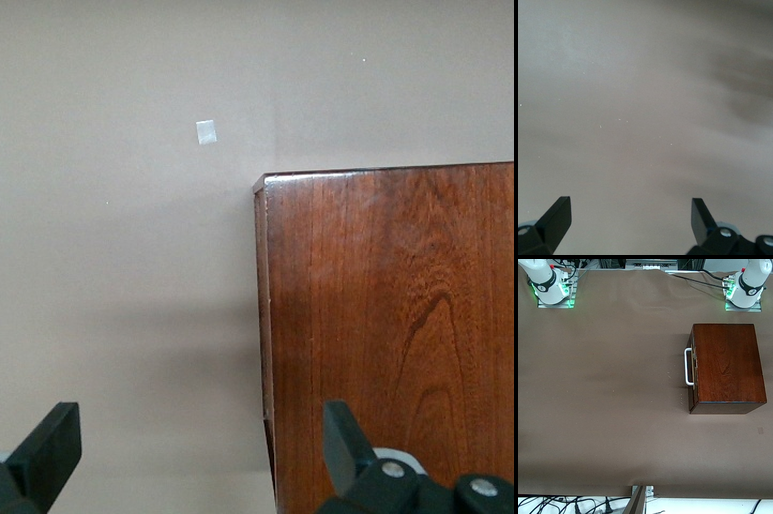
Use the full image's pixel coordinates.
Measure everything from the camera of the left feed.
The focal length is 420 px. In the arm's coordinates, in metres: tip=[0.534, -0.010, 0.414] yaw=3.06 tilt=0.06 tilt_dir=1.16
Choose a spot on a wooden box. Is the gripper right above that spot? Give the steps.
Wooden box: at (416, 321)
Spot straight below the gripper: (225, 261)
Error right in the picture ~ 0.179 m
Error up in the picture ~ -0.028 m
Picture right, in the arm's axes = (cos(yaw), sin(yaw)) = (cos(3.06), sin(3.06)) = (-0.997, 0.082)
Picture up, in the arm's axes = (-sin(yaw), cos(yaw)) = (-0.082, -0.997)
Move = error right * picture right + error up * picture up = 0.179 * (-0.997, 0.082) + (-0.028) * (-0.082, -0.997) = (-0.176, 0.043) m
New position = tip + move = (0.534, -0.010) + (-0.176, 0.043) = (0.358, 0.033) m
Length of the move = sqrt((-0.176)**2 + 0.043**2) = 0.181 m
Lined up (within 0.02 m)? 0.181 >= 0.02, so no
